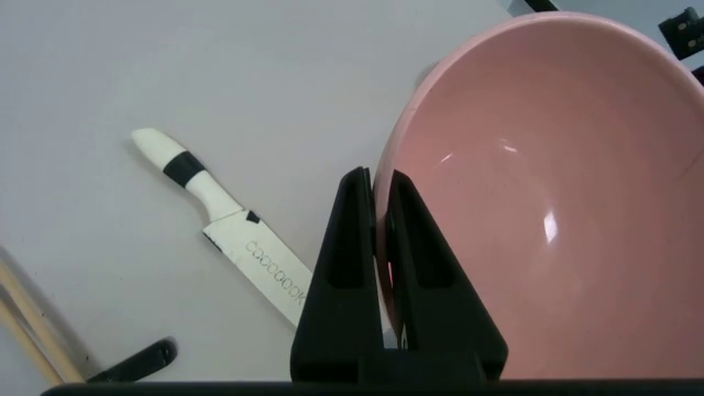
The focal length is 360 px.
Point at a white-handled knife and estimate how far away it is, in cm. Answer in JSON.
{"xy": [238, 232], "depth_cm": 31.8}
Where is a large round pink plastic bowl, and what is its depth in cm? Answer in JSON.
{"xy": [546, 144], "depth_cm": 15.6}
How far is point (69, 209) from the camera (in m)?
0.305
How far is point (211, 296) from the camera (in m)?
0.301
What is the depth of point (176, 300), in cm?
29.4
